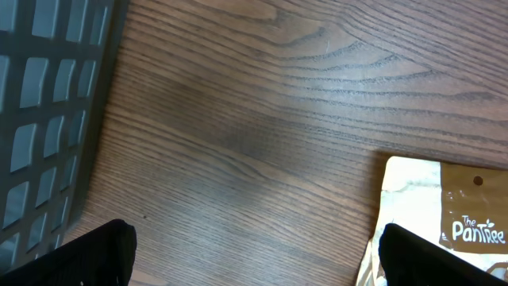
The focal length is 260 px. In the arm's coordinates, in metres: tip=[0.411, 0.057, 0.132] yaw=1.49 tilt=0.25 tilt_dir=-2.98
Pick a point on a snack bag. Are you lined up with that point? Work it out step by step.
Snack bag: at (445, 199)
Spot straight below the gripper: (263, 148)
Offset right in the picture ≈ 0.156 m
Offset up in the picture ≈ -0.036 m
Picture right, in the arm's axes = (cos(yaw), sin(yaw)) = (cos(1.49), sin(1.49)) = (0.081, 0.997)
Picture up, in the arm's axes = (-sin(yaw), cos(yaw)) = (-0.997, 0.081)
Move = offset right * picture right + offset up * picture up = 0.156 * (0.081, 0.997) + (-0.036) * (-0.997, 0.081) = (0.049, 0.153) m
New position = tip + move = (0.411, 0.057) + (0.049, 0.153) = (0.460, 0.210) m
Length of the move = sqrt(0.049^2 + 0.153^2) = 0.161 m
Lined up (within 0.02 m)? 0.161 >= 0.02, so no
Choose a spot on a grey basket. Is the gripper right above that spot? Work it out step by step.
Grey basket: at (60, 34)
Spot straight below the gripper: (263, 148)
Offset right in the picture ≈ -0.109 m
Offset up in the picture ≈ 0.080 m
Picture right, in the arm's axes = (cos(yaw), sin(yaw)) = (cos(1.49), sin(1.49)) = (0.081, 0.997)
Picture up, in the arm's axes = (-sin(yaw), cos(yaw)) = (-0.997, 0.081)
Move = offset right * picture right + offset up * picture up = -0.109 * (0.081, 0.997) + 0.080 * (-0.997, 0.081) = (-0.089, -0.102) m
New position = tip + move = (0.411, 0.057) + (-0.089, -0.102) = (0.322, -0.045) m
Length of the move = sqrt((-0.089)^2 + (-0.102)^2) = 0.135 m
Lined up (within 0.02 m)? 0.135 >= 0.02, so no
